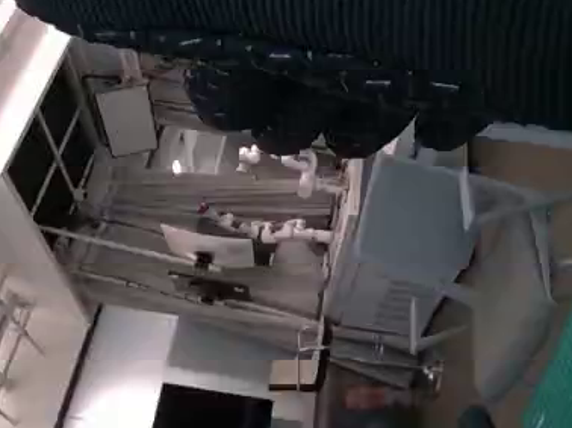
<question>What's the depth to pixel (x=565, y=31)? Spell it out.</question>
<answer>six centimetres</answer>
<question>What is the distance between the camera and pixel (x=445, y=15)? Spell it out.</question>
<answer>seven centimetres</answer>
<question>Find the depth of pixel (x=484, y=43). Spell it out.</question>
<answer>seven centimetres</answer>
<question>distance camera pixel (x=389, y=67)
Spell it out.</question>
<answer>eight centimetres</answer>
